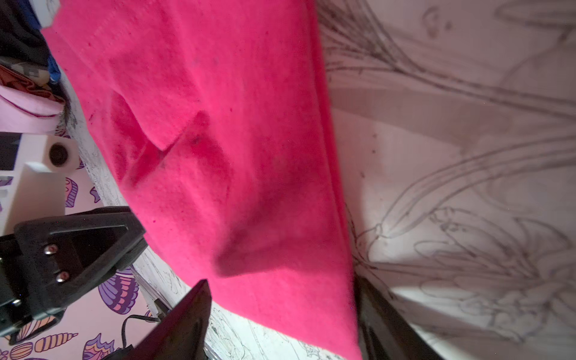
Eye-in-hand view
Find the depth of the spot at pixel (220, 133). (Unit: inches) 3.5 inches
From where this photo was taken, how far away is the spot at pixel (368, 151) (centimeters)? 7.2 centimeters
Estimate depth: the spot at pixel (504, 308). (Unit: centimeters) 6.4 centimeters
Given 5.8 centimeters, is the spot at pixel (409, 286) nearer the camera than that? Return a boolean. False
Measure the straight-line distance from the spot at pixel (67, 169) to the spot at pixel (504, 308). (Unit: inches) 12.4 inches
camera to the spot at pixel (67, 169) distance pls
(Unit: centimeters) 19.7 centimeters
